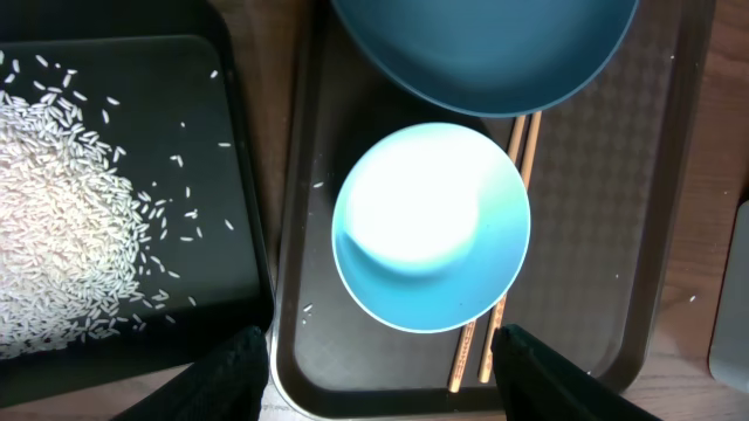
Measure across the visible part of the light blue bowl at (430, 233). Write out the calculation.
Real size ~ 12.1 cm
Edge pixels: (430, 123), (430, 332)
Apparent size = 332 - 123 = 209 px
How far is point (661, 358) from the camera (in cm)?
33.5
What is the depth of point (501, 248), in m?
0.243
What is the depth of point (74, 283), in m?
0.212
